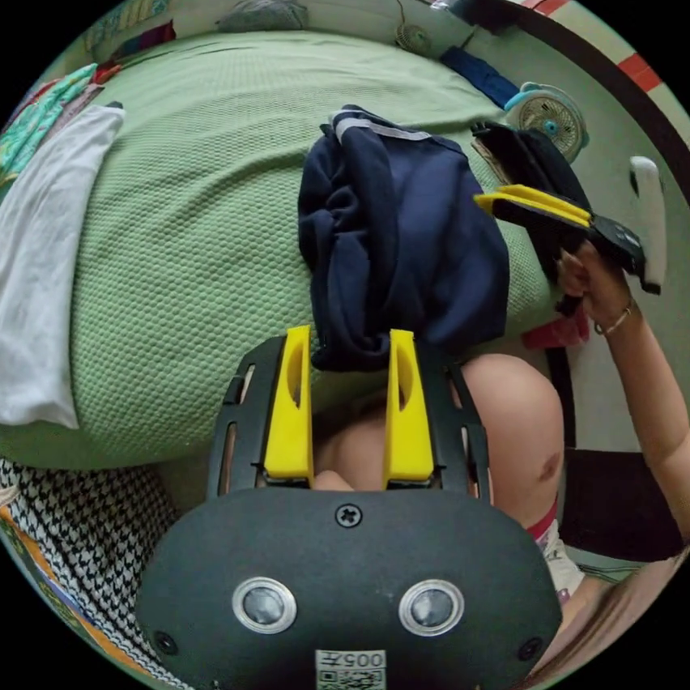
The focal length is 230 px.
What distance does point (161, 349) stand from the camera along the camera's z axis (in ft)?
0.535

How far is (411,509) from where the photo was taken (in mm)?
48

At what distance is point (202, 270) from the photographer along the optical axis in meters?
0.179

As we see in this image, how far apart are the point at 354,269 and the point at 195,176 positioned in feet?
0.692

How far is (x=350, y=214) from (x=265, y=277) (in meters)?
0.095

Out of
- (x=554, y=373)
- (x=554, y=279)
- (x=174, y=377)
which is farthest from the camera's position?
(x=554, y=373)

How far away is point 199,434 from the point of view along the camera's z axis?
0.611ft

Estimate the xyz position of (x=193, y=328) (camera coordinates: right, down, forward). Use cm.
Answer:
(-13.3, -1.4, 17.5)

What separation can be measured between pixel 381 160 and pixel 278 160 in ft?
0.381

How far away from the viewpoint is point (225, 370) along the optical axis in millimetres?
184

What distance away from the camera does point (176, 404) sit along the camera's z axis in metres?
0.169

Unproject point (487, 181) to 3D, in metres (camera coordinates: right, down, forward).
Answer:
(0.265, -0.310, 0.309)

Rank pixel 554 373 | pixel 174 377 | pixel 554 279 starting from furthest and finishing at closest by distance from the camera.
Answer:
pixel 554 373, pixel 554 279, pixel 174 377

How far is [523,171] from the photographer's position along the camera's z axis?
0.261 m

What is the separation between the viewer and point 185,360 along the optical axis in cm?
17.2

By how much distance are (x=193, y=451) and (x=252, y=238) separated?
0.223 metres

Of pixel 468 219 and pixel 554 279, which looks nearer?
pixel 468 219

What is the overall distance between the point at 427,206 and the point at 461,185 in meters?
0.099

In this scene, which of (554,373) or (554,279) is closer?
(554,279)

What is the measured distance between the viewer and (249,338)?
0.622 feet

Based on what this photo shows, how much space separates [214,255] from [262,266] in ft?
0.159

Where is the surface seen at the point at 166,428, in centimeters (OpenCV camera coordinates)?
(-17.1, 7.9, 16.9)
